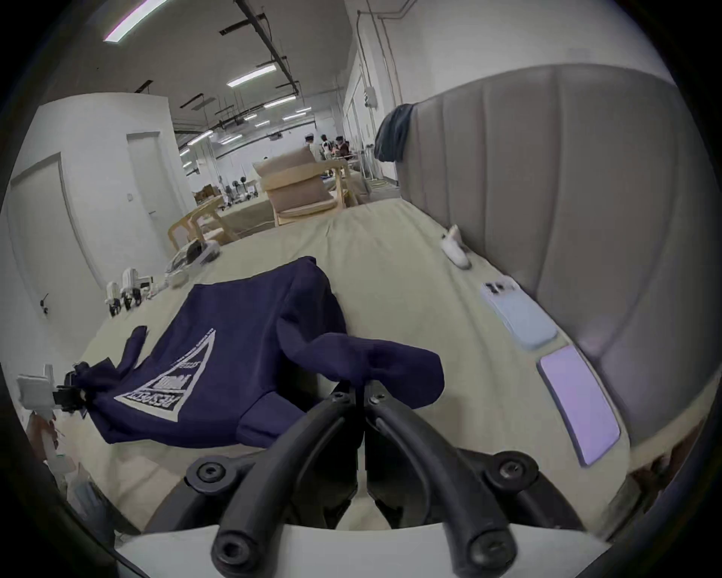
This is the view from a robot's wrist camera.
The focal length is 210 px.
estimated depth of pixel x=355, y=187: 1714 millimeters.
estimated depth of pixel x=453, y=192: 455 millimeters.
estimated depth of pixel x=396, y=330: 310 millimeters.
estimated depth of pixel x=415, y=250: 492 millimeters.
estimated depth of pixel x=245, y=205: 1957 millimeters.
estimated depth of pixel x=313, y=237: 694 millimeters.
